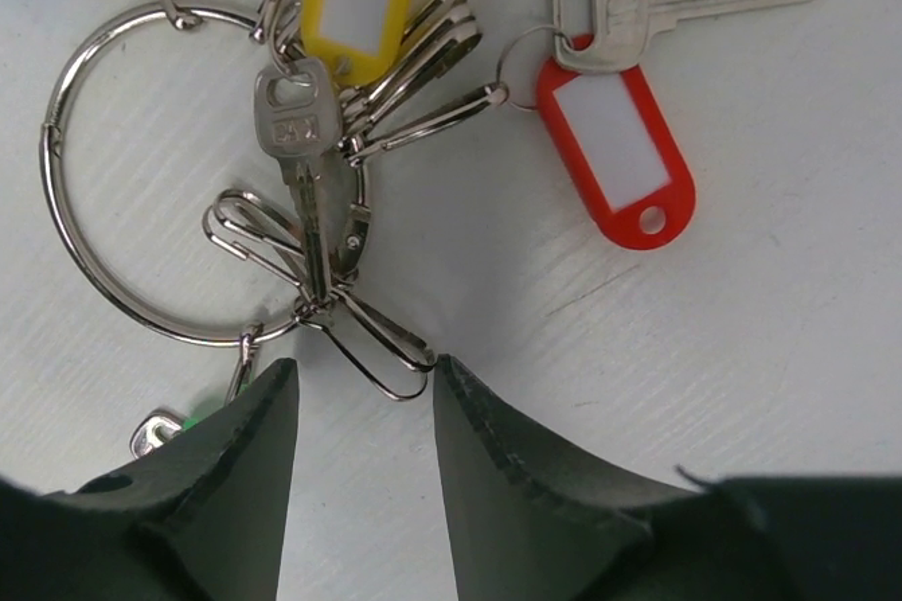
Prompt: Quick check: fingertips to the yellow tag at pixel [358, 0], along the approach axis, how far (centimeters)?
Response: 3.4 centimeters in the pointing direction.

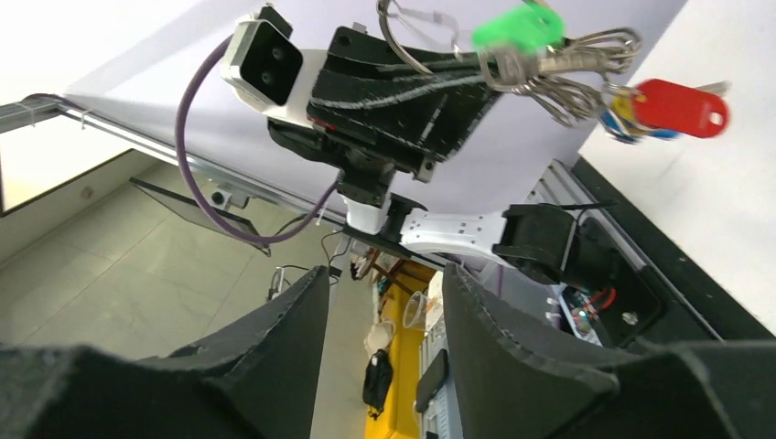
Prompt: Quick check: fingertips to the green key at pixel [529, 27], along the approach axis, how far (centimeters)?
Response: 10.1 centimeters in the pointing direction.

